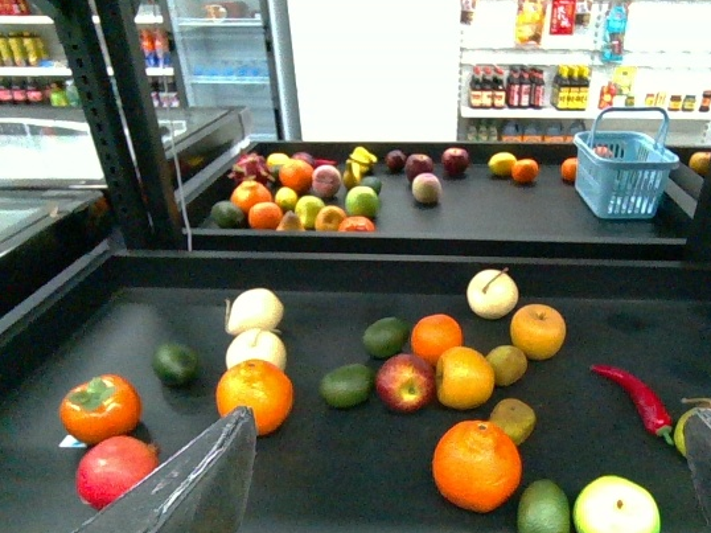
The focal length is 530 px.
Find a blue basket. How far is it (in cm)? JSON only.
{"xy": [624, 175], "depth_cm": 130.2}
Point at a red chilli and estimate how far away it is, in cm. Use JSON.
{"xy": [633, 394], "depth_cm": 73.8}
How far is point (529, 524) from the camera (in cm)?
54.6
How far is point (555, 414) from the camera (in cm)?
72.4
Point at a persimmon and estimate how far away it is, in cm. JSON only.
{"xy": [99, 406], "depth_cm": 64.0}
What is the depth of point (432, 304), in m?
0.96
